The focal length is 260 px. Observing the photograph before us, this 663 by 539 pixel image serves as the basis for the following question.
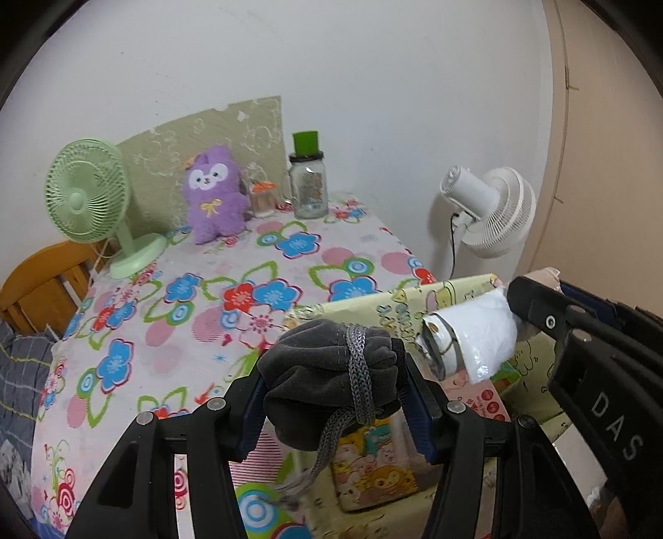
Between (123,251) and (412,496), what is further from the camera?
(123,251)

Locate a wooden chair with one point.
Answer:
(37,282)

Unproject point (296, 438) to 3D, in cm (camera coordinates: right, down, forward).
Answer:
(-1.4, 5.5, 8.3)

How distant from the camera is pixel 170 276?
0.406m

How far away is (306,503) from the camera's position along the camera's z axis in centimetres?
8.7

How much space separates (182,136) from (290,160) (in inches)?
11.47

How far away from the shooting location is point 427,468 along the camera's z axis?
5.18 inches

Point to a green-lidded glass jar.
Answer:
(309, 183)

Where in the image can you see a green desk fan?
(89, 199)

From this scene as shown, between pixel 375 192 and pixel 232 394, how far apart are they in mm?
698

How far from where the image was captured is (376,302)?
0.192 m

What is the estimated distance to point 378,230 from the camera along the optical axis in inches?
18.84

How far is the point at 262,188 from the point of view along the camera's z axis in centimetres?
50.2

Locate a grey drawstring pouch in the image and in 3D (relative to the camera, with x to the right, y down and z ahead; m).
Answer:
(327, 382), at (-0.002, 0.034, 0.089)

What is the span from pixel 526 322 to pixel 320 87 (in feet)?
2.077

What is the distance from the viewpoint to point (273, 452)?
18.9 cm

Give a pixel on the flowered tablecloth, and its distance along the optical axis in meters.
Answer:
(174, 315), 0.327 meters

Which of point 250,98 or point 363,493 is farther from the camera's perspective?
point 250,98

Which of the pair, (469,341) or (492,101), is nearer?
(469,341)

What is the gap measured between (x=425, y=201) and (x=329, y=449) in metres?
0.801

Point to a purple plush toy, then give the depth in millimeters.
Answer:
[214, 195], 457 millimeters

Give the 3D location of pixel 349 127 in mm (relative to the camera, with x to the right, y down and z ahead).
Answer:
(39, -410, 550)

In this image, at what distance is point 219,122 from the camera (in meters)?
0.456
